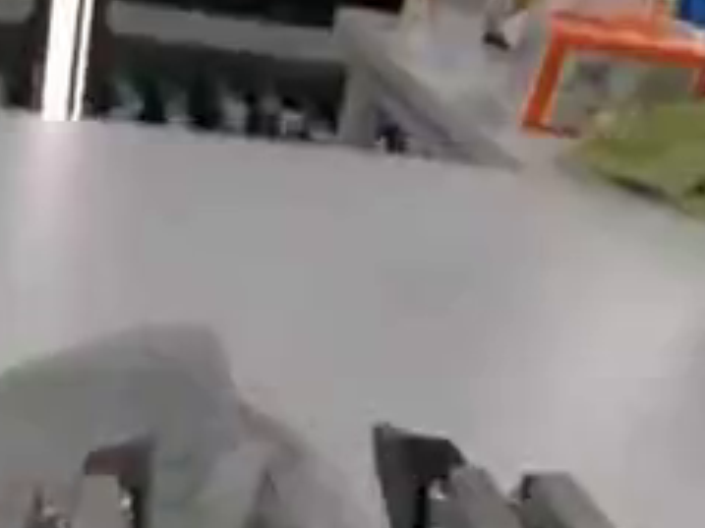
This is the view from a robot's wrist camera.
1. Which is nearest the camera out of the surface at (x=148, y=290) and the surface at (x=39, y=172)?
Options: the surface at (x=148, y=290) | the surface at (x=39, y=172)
the surface at (x=148, y=290)
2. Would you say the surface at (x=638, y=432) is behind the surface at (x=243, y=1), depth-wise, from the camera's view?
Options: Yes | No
No
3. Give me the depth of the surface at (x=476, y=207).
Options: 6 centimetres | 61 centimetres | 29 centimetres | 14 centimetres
61 centimetres
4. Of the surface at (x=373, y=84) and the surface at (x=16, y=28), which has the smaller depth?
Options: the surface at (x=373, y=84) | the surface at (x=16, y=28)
the surface at (x=373, y=84)
